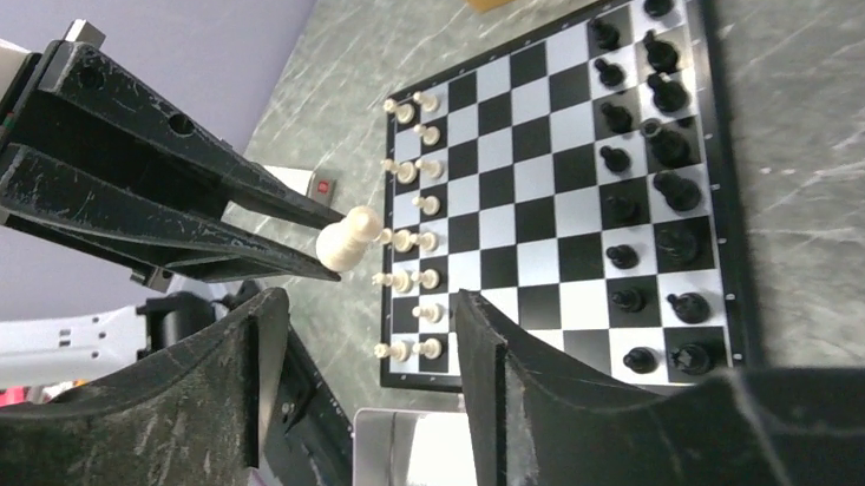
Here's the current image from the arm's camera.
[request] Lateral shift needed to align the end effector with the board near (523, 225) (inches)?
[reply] Right 4.0 inches
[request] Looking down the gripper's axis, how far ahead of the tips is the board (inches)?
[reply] Approximately 6.5 inches
